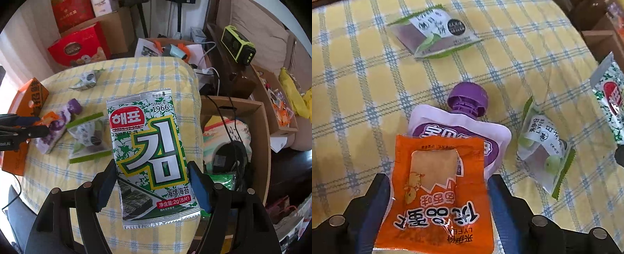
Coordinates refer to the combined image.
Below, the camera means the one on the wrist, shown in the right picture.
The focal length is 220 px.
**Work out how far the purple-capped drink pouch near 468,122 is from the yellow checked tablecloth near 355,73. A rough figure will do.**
4 inches

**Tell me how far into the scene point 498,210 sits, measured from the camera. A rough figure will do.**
4 inches

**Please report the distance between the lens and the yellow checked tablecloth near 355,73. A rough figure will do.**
6 inches

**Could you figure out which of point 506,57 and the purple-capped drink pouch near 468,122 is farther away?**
Point 506,57

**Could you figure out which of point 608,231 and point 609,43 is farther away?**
Point 609,43

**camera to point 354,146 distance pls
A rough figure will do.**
6 inches

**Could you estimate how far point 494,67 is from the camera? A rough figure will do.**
8 inches

